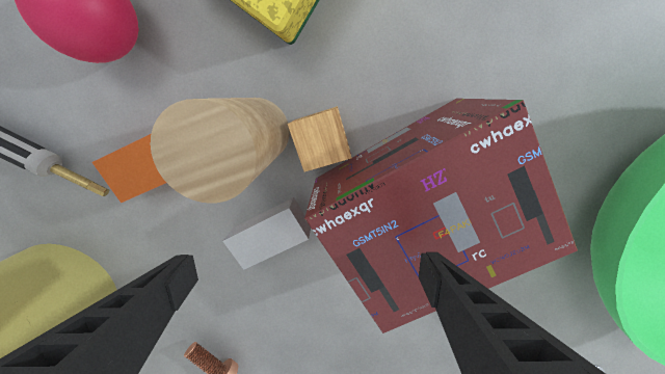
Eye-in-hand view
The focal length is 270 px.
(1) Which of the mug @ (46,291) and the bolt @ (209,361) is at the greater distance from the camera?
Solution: the bolt
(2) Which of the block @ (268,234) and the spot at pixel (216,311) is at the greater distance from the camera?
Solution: the spot at pixel (216,311)
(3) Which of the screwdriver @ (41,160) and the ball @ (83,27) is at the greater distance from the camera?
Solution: the screwdriver
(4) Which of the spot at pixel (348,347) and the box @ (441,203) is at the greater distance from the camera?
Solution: the spot at pixel (348,347)
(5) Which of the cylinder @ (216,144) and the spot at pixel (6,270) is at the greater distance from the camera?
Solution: the spot at pixel (6,270)
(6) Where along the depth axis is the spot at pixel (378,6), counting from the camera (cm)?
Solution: 14.4 centimetres
